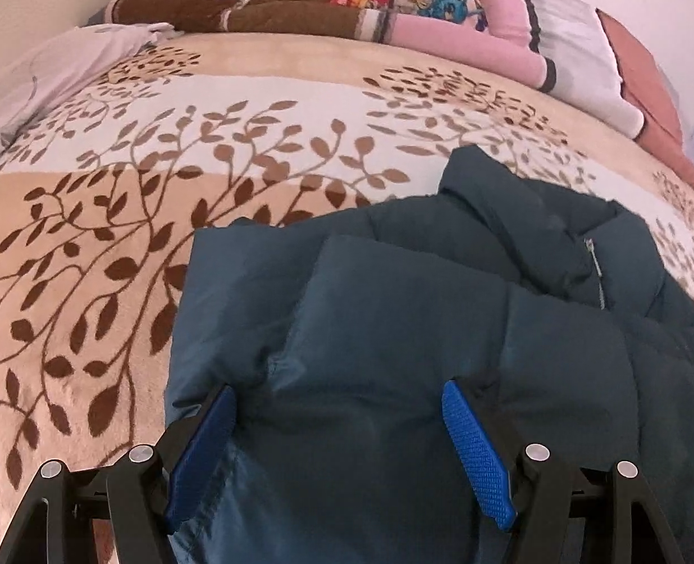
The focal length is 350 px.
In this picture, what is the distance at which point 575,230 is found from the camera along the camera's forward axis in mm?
251

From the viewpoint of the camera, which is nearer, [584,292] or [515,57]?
[584,292]

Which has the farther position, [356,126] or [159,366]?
[356,126]

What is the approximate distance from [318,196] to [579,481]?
23.9 cm

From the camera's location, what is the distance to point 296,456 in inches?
4.01

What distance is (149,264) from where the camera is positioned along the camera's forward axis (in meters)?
0.198

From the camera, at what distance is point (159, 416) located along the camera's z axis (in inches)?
5.71

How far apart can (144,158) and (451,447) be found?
325 mm

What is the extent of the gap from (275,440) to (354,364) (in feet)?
0.124

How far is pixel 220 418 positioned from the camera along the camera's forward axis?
0.094 meters

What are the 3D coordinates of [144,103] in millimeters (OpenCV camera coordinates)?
(-253, -231, 343)

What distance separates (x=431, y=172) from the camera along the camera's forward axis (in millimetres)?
303

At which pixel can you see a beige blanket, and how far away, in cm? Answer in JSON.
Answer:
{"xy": [243, 109], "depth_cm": 33.6}

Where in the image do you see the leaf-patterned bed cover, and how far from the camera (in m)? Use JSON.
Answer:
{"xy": [81, 255], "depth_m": 0.194}

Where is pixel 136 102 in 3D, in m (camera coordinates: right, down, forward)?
(-0.268, -0.237, 0.344)

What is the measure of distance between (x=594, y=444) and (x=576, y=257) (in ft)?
0.464

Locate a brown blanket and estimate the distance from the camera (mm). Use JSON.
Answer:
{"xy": [254, 13], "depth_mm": 568}

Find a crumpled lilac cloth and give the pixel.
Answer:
[8, 109]

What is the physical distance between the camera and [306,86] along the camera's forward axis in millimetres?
394

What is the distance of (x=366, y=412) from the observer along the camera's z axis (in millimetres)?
110

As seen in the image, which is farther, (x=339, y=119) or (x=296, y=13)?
(x=296, y=13)
